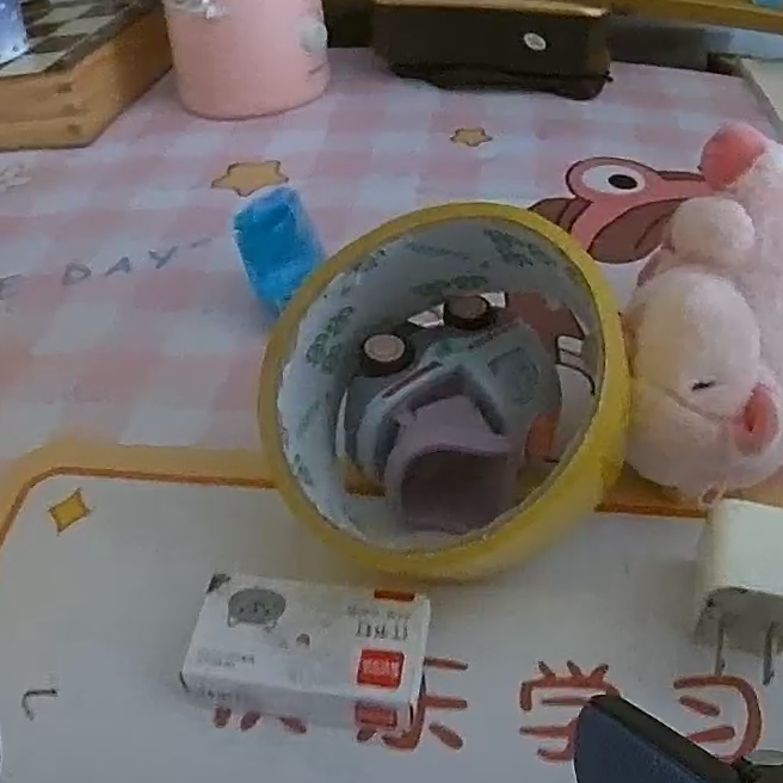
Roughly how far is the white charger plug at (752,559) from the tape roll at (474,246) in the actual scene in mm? 102
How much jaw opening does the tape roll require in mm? 86
